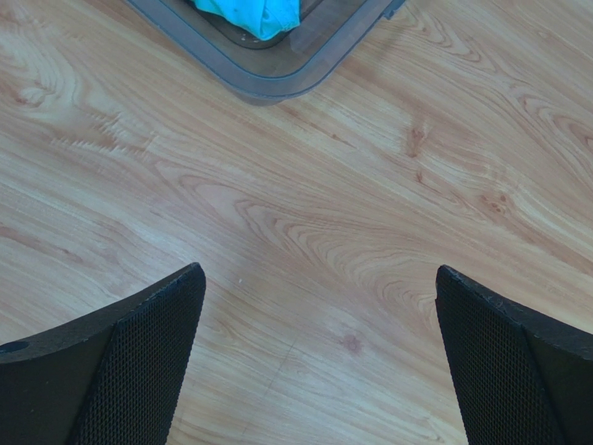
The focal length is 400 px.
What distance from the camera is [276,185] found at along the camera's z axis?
0.302 m

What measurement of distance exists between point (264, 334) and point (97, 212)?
142 millimetres

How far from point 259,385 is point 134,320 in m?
0.208

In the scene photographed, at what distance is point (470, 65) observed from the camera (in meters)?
0.342

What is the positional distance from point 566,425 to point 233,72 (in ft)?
0.670

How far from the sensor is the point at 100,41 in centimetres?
29.5

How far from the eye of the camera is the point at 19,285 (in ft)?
0.880

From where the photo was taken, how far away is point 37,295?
0.883ft

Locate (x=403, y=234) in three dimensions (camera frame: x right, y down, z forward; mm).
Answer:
(85, 10, 313)

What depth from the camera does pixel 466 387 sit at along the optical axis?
115 mm

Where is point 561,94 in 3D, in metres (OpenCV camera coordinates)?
(0.244, -0.118, 0.353)

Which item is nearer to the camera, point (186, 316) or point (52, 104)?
point (186, 316)

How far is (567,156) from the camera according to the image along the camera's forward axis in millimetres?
346

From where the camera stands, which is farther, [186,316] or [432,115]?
[432,115]

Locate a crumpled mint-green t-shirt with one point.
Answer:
[251, 13]

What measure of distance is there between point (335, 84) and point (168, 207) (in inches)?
6.28

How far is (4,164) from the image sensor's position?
27.6cm

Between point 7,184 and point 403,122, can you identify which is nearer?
point 7,184
